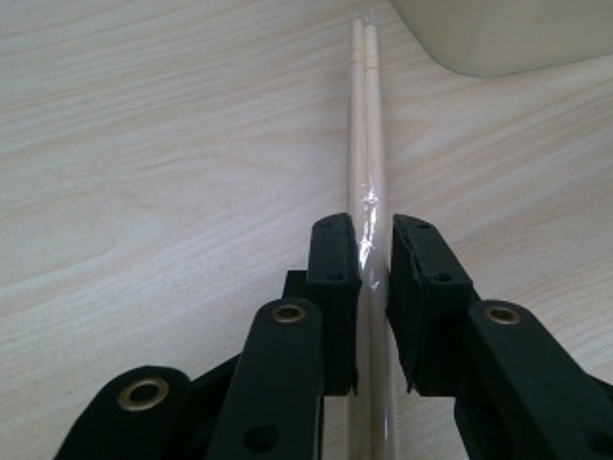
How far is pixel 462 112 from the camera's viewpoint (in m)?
0.17

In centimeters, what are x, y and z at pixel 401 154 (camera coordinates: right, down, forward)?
(3.7, -3.0, 16.1)

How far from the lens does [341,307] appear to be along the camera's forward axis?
0.08 meters

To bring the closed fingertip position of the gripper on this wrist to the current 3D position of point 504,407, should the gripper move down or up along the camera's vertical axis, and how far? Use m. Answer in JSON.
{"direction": "down", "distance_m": 0.017}

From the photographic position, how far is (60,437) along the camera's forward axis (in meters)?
0.12

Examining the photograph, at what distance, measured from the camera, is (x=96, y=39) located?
0.673ft

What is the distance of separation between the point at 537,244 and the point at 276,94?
120 mm

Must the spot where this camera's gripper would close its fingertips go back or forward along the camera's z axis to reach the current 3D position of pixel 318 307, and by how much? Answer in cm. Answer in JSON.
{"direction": "back", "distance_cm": 3.4}

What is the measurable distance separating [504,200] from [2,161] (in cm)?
19.3

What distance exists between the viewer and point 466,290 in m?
0.07

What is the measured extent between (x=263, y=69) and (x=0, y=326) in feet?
0.45

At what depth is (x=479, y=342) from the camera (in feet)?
0.22

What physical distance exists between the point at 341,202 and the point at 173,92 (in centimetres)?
9.2

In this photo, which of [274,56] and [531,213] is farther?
[274,56]

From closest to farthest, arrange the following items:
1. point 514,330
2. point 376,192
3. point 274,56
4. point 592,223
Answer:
point 514,330 < point 376,192 < point 592,223 < point 274,56

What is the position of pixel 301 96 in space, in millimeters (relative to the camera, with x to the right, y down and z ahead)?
(-2, -57, 179)

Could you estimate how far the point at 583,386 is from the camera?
5.4 cm

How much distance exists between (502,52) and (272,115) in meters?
0.10

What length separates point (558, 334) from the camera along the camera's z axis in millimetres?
123

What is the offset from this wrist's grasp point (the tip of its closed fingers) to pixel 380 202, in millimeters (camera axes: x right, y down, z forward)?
(3, -15, 3)

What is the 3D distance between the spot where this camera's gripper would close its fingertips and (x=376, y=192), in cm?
1.9

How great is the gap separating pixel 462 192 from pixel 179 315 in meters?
0.11

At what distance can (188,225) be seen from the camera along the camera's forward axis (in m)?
0.15

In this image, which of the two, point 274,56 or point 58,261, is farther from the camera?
point 274,56

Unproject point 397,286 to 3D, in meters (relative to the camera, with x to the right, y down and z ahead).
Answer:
(0.020, 0.013, 0.091)

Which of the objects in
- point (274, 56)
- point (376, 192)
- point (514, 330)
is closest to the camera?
point (514, 330)

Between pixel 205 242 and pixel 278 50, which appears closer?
pixel 205 242
